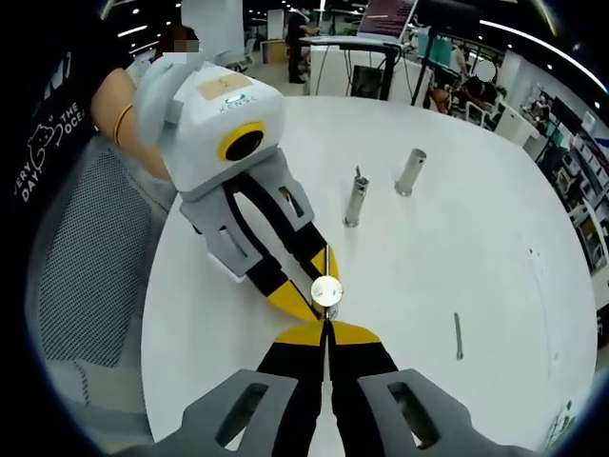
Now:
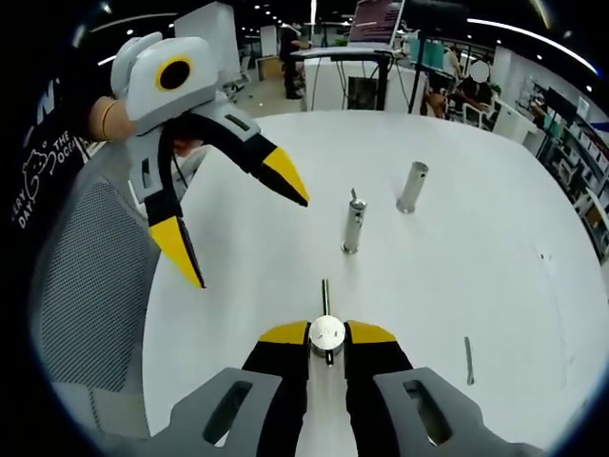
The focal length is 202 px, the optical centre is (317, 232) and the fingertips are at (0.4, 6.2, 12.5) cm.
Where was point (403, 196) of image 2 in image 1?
[402, 179]
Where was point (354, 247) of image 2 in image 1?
[354, 220]
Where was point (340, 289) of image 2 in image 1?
[340, 256]
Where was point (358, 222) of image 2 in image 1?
[361, 195]
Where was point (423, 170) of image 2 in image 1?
[422, 157]
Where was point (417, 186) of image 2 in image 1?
[415, 170]
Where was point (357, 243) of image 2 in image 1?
[357, 217]
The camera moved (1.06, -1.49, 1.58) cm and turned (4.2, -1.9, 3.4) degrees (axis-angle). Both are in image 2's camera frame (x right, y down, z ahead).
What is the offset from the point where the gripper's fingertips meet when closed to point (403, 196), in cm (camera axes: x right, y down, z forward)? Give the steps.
Match in image 1: (402, 179)
Lens distortion: small
With the camera's turn undone = (402, 179) rotated by (-4.2, 1.9, -3.4) degrees = (406, 189)
Shift in y = 189 − 196 = -7 px, too small to triangulate
Estimated depth ≈ 22.3 cm
Right of the camera ≈ 10.3 cm
Down from the camera ≈ -4.3 cm
Offset = (right, down, depth) − fingertips = (10.3, -4.3, 22.3) − (0.4, 6.2, 12.5) = (9.9, -10.5, 9.8) cm
Between the fingers? no
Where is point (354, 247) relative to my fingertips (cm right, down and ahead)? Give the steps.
Match in image 1: (354, 220)
Lens distortion: small
With the camera's turn undone = (354, 220) rotated by (-4.2, 1.9, -3.4) degrees = (361, 232)
Shift in y = 232 − 247 = -15 px
Pixels from centre = 232 − 232 = 0 px
Depth = (focal length × move down − pixels from centre × move ahead) / shift = (202 × (-1.49) − 0 × 1.58) / (-15) = (-300.98 − 0) / (-15) = -300.98 / (-15) = 20.1 cm
Right of the camera = (x − centre x) × depth / focal length = (354 − 317) × 20.1 / 202 = 3.7 cm
Down from the camera = (y − centre y) × depth / focal length = (247 − 232) × 20.1 / 202 = 1.5 cm
Offset = (right, down, depth) − fingertips = (3.7, 1.5, 20.1) − (0.4, 6.2, 12.5) = (3.3, -4.7, 7.6) cm
Between the fingers? no
